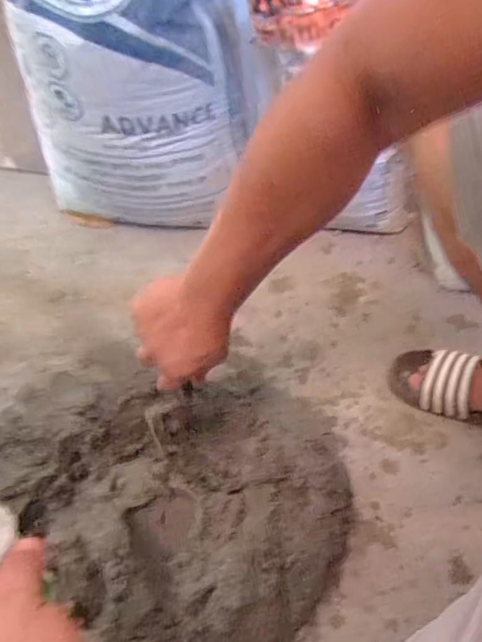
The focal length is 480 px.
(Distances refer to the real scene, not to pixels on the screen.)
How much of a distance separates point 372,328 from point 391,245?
22.1 centimetres

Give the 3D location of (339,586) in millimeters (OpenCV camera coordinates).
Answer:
(121, 320, 536)

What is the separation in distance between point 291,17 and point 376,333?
0.479 meters

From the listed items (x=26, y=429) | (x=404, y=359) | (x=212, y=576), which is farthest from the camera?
(x=404, y=359)

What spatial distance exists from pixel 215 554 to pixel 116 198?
0.644 metres

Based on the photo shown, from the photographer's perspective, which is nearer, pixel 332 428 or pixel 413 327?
pixel 332 428

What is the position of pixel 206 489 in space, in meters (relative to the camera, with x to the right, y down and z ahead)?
(-0.035, 0.204, 0.572)

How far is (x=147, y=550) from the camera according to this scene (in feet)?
1.736

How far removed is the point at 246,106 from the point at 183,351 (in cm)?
56.3

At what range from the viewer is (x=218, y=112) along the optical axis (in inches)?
33.30

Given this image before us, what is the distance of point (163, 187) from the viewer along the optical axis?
883 mm

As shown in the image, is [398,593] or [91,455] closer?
[398,593]

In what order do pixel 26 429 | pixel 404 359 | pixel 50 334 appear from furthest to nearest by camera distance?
pixel 50 334 → pixel 404 359 → pixel 26 429

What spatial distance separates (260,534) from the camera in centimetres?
52.7

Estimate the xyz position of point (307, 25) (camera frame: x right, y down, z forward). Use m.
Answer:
(0.102, -0.410, 0.694)

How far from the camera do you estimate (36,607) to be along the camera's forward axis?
0.266m

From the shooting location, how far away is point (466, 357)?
0.670 metres

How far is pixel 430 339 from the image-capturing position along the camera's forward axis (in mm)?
773

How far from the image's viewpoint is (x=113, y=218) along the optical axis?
977mm

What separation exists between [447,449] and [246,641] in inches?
14.21

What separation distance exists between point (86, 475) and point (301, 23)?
0.677 m

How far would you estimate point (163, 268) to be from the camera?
0.922 m

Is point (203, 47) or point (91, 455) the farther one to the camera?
point (203, 47)
